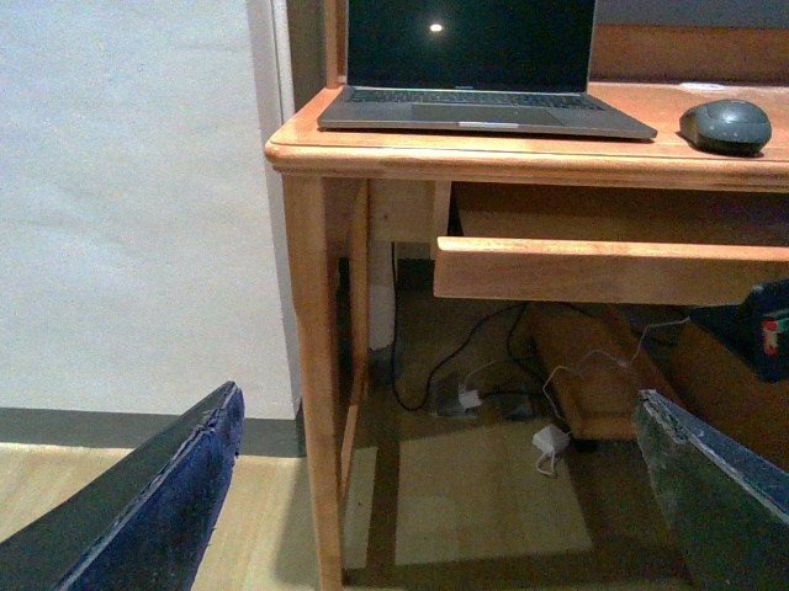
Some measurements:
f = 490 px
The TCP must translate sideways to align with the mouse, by 26.8 centimeters right.
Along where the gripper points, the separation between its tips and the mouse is 34.9 centimeters.
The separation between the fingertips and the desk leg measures 44.6 centimeters.
